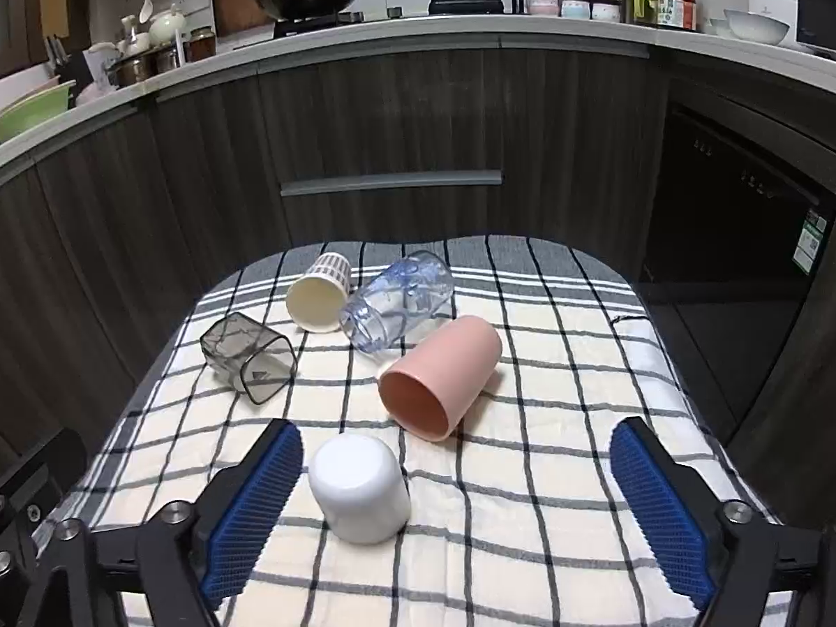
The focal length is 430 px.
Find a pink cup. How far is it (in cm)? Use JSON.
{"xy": [435, 382], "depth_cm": 32.2}
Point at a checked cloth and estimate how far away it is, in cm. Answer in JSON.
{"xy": [520, 602], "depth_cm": 23.5}
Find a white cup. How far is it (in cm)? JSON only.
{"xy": [358, 486], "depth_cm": 25.2}
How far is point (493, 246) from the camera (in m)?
0.616
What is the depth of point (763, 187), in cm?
53.7
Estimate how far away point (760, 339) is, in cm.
57.4
